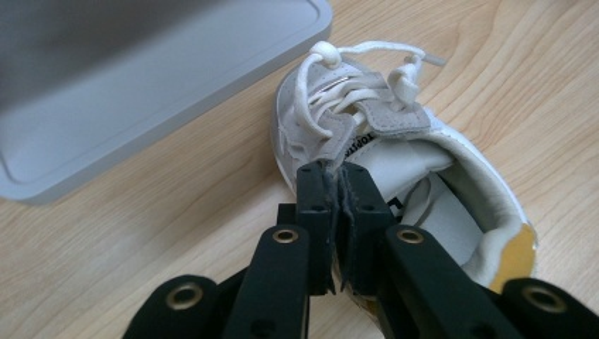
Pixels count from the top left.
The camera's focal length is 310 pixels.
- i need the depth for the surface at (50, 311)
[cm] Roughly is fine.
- Approx. 16 cm
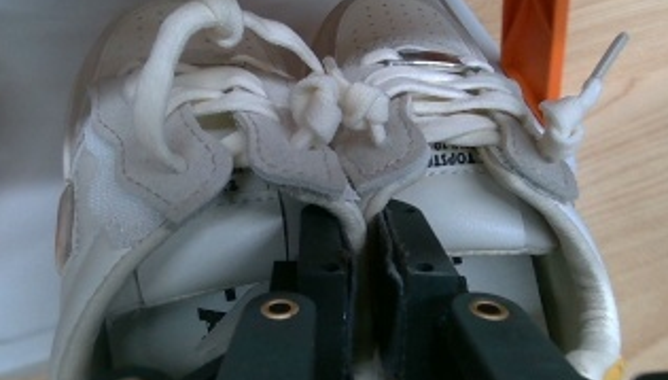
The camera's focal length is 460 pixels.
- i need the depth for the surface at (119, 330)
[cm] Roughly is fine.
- Approx. 9 cm
